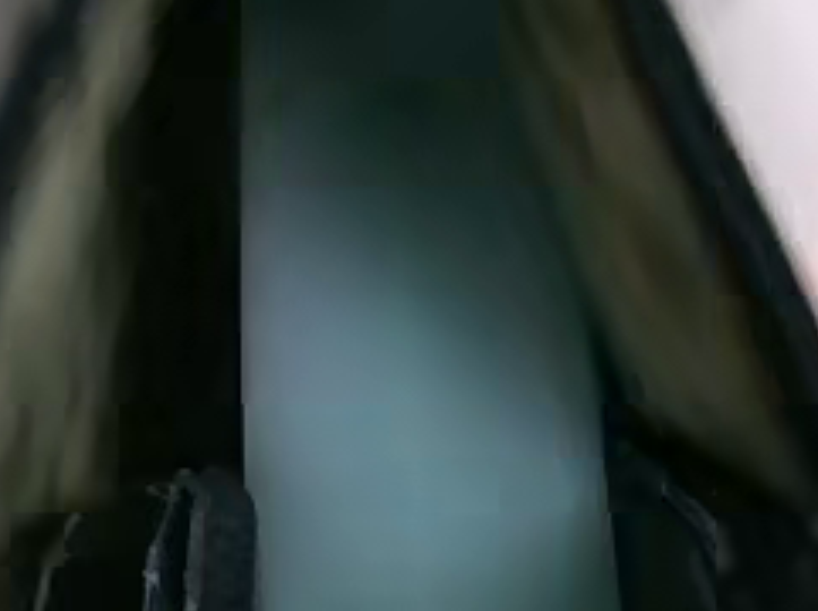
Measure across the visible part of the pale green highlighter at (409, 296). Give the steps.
Physical span ≈ 2.3 cm
Edge pixels: (243, 309), (578, 284)
Span in pixels = √((578 - 243)² + (309 - 284)²) = 336 px
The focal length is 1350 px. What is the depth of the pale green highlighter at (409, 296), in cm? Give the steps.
Distance = focal length · physical span / span in pixels = 1350 · 2.3 / 336 = 9.2 cm
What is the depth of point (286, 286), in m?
0.095
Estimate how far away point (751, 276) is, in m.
0.081
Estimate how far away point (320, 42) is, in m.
0.097
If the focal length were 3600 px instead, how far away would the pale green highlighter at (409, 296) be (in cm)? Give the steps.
Distance = focal length · physical span / span in pixels = 3600 · 2.3 / 336 = 24.6 cm
